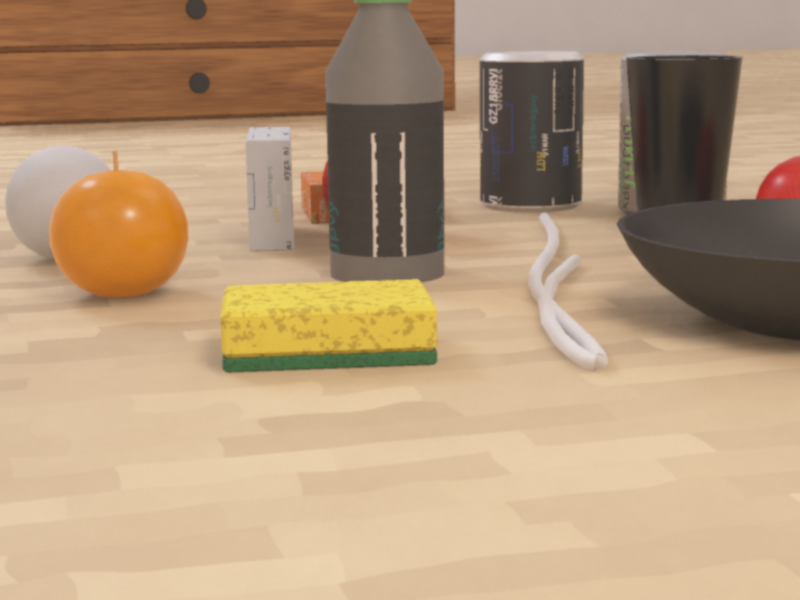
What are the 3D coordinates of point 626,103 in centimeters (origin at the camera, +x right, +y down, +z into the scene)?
(15.4, -13.3, 93.0)

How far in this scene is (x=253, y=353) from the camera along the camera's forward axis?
549mm

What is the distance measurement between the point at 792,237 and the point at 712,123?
112mm

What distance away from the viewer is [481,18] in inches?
158.96

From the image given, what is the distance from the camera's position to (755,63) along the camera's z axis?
329.1 centimetres

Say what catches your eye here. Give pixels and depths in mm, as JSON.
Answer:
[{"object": "bottle", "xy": [385, 150], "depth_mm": 705}]

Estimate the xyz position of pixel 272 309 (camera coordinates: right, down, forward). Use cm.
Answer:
(-5.1, 0.4, 54.8)

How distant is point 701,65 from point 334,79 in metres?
0.213

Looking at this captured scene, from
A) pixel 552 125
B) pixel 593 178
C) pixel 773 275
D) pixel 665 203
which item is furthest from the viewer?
pixel 593 178

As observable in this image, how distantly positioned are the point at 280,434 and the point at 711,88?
1.346 ft

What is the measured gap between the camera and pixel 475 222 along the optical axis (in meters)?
0.925

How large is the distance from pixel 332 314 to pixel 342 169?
18.4 cm

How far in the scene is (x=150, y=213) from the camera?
26.38 inches

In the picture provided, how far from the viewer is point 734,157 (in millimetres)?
1293

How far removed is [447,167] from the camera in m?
1.244

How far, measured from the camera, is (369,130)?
703mm

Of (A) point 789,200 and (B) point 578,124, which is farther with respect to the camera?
(B) point 578,124

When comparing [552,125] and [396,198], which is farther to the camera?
[552,125]
